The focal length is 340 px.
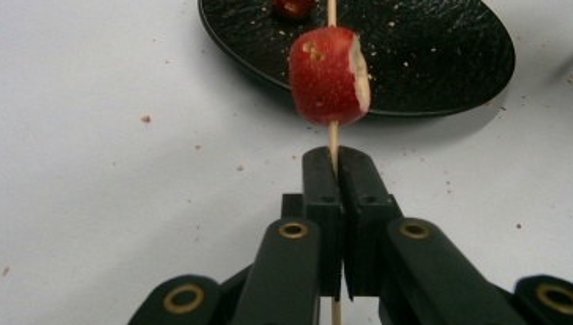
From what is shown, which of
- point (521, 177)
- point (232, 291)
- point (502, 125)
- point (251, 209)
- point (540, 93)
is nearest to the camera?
point (232, 291)

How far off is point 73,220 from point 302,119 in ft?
0.378

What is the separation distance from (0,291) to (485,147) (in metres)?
0.227

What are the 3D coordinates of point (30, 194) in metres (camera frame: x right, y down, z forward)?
(-0.106, 0.013, 0.145)

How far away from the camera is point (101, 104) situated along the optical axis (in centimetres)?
17.9

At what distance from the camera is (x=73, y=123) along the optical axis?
0.556 feet

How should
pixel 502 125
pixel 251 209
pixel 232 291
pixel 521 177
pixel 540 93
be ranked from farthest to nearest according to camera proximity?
pixel 540 93
pixel 502 125
pixel 521 177
pixel 251 209
pixel 232 291

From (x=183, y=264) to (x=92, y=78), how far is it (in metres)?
0.123

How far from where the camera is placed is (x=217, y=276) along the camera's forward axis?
0.429ft

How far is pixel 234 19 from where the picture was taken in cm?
21.0

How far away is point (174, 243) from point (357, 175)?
0.086 m

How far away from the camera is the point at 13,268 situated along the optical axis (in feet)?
0.415

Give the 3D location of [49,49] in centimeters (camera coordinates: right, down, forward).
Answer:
(-13.7, -6.6, 20.1)

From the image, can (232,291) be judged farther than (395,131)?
No

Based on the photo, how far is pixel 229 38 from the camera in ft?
0.623

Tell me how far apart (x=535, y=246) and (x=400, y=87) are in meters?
0.103

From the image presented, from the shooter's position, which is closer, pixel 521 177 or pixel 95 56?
pixel 521 177

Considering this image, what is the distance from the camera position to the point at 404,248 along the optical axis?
63mm

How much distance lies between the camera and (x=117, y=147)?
16.3 cm

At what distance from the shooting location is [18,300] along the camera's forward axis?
12.0 cm

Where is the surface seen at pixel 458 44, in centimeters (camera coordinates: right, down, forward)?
(11.8, -8.0, 22.8)

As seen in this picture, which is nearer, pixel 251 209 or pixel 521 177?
pixel 251 209

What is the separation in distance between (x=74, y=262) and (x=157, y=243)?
2.9 cm
